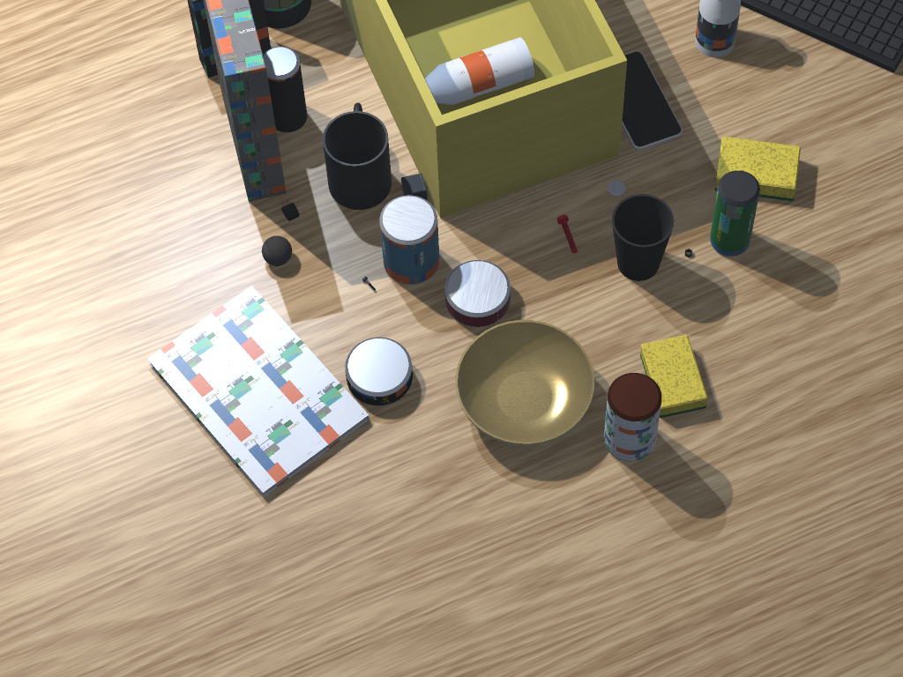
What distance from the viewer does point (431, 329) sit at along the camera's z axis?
9.442 feet

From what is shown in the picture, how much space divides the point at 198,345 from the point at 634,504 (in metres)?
0.59

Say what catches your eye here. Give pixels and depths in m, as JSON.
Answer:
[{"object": "phone", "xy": [646, 107], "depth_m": 3.025}, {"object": "plug", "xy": [289, 209], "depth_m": 2.958}]

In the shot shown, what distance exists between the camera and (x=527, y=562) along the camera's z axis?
2.72m

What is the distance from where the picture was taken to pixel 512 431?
279.7 centimetres

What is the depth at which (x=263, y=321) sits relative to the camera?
9.424 ft

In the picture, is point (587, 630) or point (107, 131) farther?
point (107, 131)

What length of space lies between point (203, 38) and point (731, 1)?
2.337 ft

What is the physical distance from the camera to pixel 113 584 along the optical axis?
2719 mm

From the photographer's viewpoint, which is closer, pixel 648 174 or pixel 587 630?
pixel 587 630

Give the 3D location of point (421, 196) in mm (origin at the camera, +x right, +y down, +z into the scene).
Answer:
(-39, -189, 2954)

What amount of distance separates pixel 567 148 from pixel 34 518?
2.754 feet

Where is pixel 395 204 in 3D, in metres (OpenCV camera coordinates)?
(-0.072, -0.172, 2.840)

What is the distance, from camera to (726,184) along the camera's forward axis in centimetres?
281.5

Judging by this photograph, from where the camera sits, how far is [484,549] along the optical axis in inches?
107.50

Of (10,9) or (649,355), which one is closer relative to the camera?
(649,355)

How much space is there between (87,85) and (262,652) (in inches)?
34.44

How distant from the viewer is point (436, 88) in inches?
117.99
